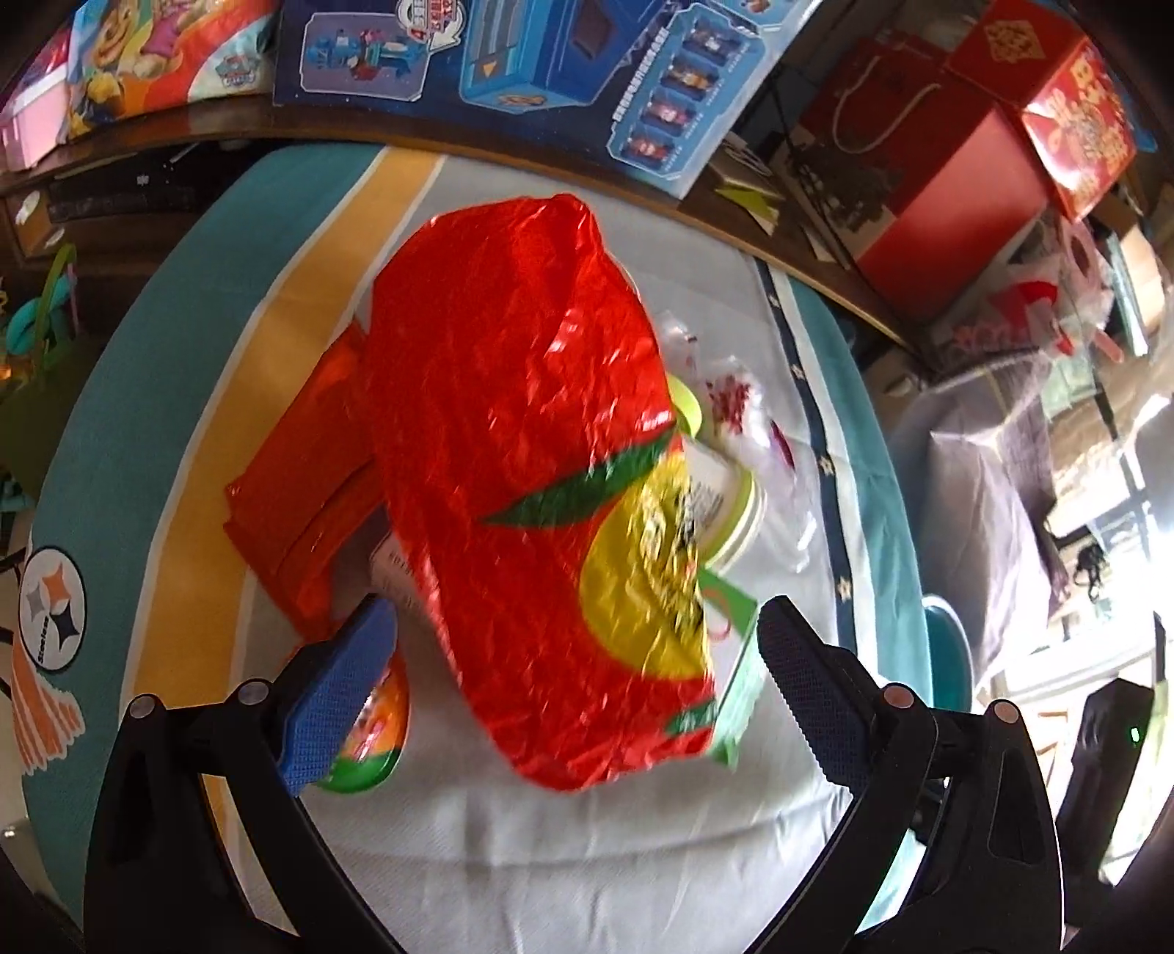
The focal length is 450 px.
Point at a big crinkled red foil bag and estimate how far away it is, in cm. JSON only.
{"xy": [513, 456], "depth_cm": 10.8}
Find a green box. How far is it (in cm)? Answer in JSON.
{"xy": [734, 668], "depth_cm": 16.3}
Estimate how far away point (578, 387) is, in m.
0.10
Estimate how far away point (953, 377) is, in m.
0.42
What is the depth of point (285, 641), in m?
0.14
